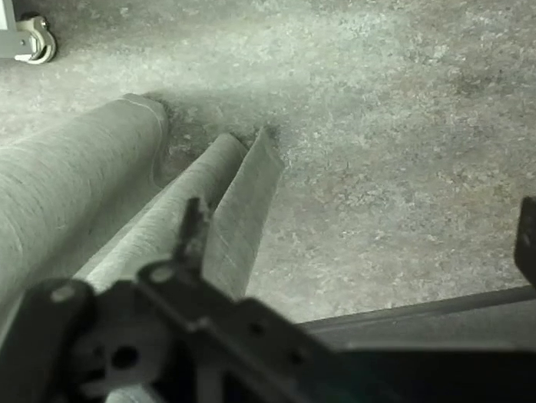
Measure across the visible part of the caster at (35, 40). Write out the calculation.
Real size ≈ 10.6 cm
Edge pixels: (34, 64), (38, 15)
Apparent size = √((38 - 34)² + (64 - 15)²) = 49 px
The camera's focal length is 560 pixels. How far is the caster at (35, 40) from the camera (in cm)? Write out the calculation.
Depth = focal length · real size / apparent size = 560 · 10.6 / 49 = 121.1 cm
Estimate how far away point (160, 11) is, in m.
1.236
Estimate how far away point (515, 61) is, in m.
1.186
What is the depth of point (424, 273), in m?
1.276
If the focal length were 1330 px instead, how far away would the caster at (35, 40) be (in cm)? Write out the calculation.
Depth = focal length · real size / apparent size = 1330 · 10.6 / 49 = 287.7 cm
